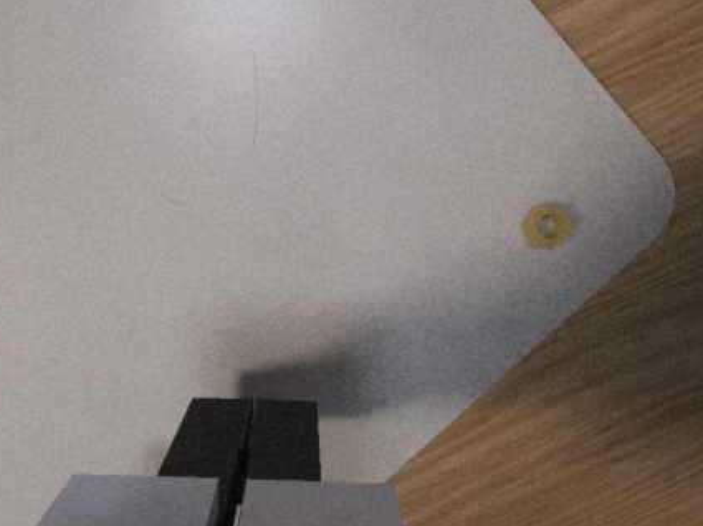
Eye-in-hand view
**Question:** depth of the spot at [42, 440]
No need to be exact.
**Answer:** Around 16 cm

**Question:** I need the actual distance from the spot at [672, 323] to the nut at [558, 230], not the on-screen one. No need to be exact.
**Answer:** Around 4 cm

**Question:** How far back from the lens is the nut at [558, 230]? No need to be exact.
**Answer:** Around 17 cm

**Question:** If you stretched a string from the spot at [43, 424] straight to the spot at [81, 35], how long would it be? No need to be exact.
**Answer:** Around 10 cm

